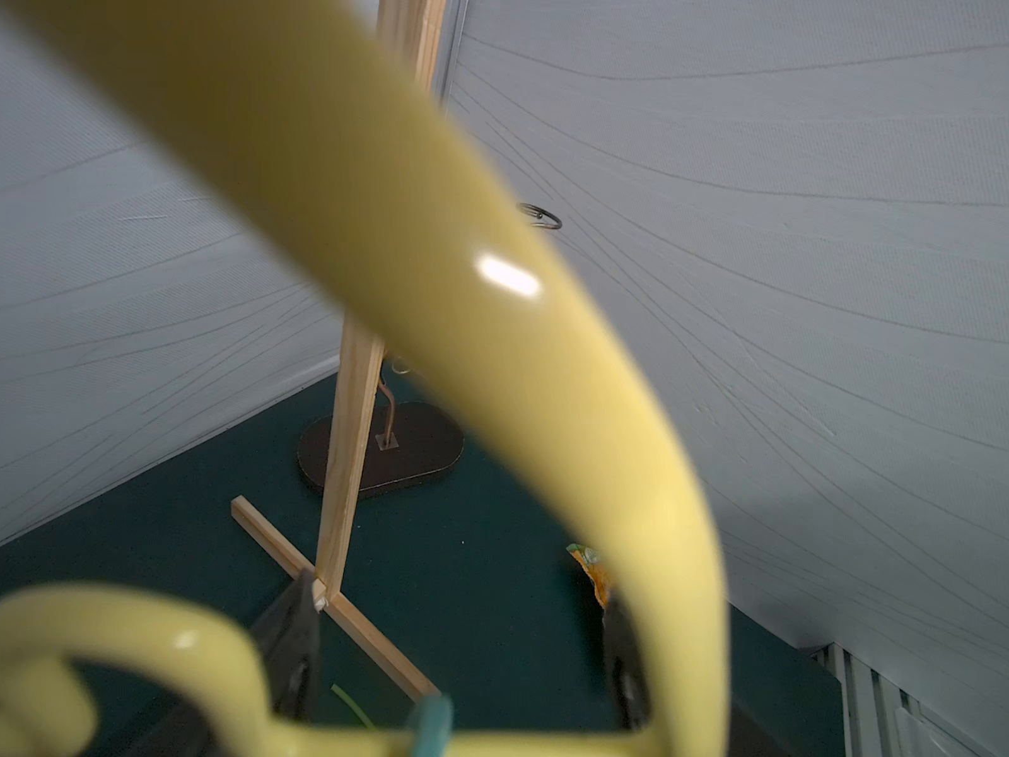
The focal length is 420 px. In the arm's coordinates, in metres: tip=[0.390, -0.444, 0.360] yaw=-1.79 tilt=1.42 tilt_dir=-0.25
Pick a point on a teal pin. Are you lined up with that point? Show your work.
Teal pin: pixel (429, 721)
Where the gripper would land, going straight down: (464, 605)
Offset right in the image ≈ -0.009 m
Offset up in the image ≈ -0.027 m
Image right, in the arm's axes = (cos(yaw), sin(yaw)) = (cos(-1.79), sin(-1.79)) = (-0.217, -0.976)
Image up, in the arm's axes = (-sin(yaw), cos(yaw)) = (0.976, -0.217)
Move = offset right × image right + offset up × image up = -0.009 × (-0.217, -0.976) + (-0.027) × (0.976, -0.217) = (-0.024, 0.015) m
Target = tip + move = (0.390, -0.444) + (-0.024, 0.015) = (0.366, -0.429) m
Length of the move = √((-0.024)² + 0.015²) = 0.028 m
Lined up (within 0.02 m)? 0.028 ≥ 0.02, so no
